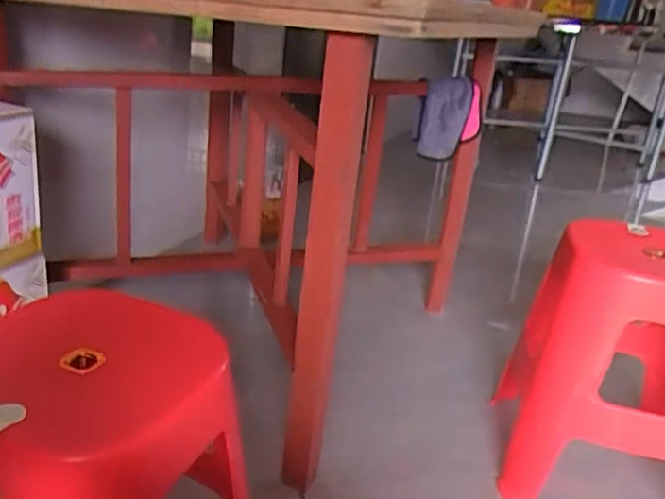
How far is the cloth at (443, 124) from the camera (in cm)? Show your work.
Edge pixels: (446, 77), (446, 160)
Actual size: about 21.2 cm
Size in the image = 160 - 77 = 83 px
Focal length: about 640 px
Depth = focal length * actual size / size in the image = 640 * 21.2 / 83 = 163.5 cm
